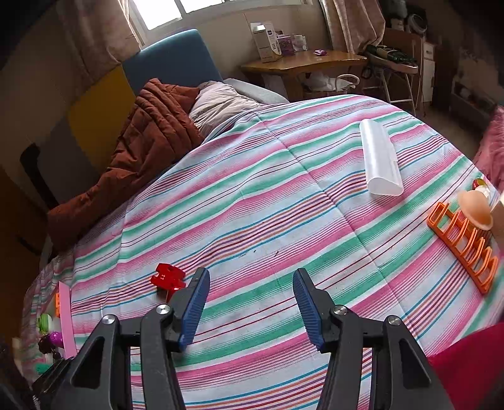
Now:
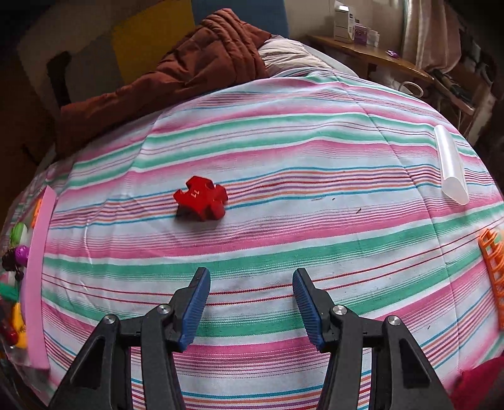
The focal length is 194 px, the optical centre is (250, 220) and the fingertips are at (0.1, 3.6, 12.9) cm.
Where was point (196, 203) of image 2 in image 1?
[165, 283]
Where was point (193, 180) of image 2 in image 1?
[159, 267]
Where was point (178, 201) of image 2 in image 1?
[154, 283]
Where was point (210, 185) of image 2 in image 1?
[170, 268]
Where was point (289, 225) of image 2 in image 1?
[224, 282]
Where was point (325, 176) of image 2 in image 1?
[247, 233]
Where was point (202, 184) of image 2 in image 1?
[165, 269]
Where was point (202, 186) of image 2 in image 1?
[165, 270]
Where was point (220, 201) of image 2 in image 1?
[178, 279]
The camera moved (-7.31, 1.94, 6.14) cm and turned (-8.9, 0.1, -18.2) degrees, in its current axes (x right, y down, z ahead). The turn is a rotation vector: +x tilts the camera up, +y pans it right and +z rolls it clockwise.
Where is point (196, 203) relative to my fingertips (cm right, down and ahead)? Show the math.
Match in image 1: (165, 283)
Lens distortion: too large to triangulate
Estimated depth ≈ 15.3 cm
Right of the camera = (x - centre x) * depth / focal length = (196 - 250) * 15.3 / 194 = -4.3 cm
Down from the camera = (y - centre y) * depth / focal length = (203 - 220) * 15.3 / 194 = -1.3 cm
Offset = (right, down, depth) - fingertips = (-4.3, -1.3, 15.3) - (0.1, 3.6, 12.9) = (-4.4, -4.9, 2.4) cm
Between the fingers? no
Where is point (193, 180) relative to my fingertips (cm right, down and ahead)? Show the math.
Match in image 1: (159, 267)
Lens distortion: too large to triangulate
Estimated depth ≈ 16.6 cm
Right of the camera ≈ -5.1 cm
Down from the camera ≈ -3.6 cm
Offset = (right, down, depth) - fingertips = (-5.1, -3.6, 16.6) - (0.1, 3.6, 12.9) = (-5.2, -7.2, 3.7) cm
Between the fingers? no
